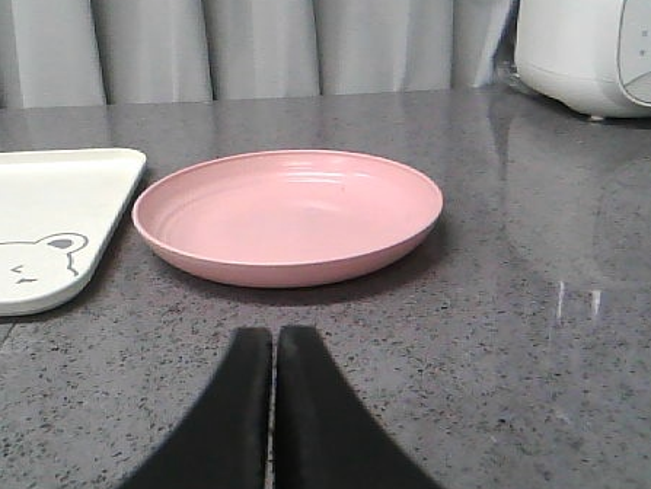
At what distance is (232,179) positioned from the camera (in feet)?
1.750

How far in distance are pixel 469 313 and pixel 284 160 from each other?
0.218m

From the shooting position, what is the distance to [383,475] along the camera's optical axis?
7.8 centimetres

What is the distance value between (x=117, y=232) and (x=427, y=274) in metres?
0.212

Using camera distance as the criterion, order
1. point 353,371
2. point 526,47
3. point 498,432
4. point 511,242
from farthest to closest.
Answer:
1. point 526,47
2. point 511,242
3. point 353,371
4. point 498,432

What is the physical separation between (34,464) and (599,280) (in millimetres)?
306

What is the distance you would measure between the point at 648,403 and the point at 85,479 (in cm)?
23.2

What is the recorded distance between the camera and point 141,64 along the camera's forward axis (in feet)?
2.750

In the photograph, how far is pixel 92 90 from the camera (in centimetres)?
82.8

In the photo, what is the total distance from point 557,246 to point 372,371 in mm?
179

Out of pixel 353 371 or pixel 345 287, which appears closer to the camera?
pixel 353 371

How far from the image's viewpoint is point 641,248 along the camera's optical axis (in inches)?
17.90

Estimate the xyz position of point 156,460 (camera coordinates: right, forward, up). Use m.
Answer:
(-0.018, 0.078, -0.023)

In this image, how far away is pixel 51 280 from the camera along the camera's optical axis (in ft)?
1.374

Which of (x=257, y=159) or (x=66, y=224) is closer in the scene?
(x=66, y=224)

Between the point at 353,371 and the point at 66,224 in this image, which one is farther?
the point at 66,224

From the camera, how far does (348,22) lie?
84.0 centimetres

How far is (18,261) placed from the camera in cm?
44.0

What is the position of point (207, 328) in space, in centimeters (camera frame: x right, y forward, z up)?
(-6.1, 37.7, -4.4)

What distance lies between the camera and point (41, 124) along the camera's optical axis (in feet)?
2.512

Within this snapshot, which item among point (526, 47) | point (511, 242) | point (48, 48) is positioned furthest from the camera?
point (48, 48)

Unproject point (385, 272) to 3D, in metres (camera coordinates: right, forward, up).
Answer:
(0.035, 0.428, -0.017)

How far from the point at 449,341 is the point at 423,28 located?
0.555 meters
